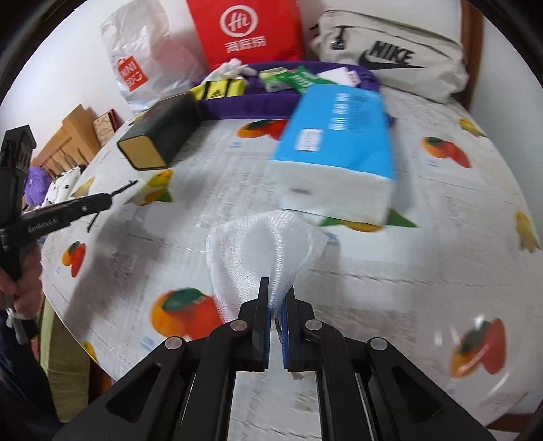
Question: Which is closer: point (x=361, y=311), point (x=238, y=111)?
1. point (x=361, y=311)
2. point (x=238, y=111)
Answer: 1

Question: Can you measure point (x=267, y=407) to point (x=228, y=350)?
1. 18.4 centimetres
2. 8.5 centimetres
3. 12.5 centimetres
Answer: 2

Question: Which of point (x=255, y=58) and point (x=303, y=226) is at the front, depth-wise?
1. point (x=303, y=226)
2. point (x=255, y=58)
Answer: 1

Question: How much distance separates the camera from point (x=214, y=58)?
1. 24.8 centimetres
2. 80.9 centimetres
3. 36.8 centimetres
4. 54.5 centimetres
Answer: 3

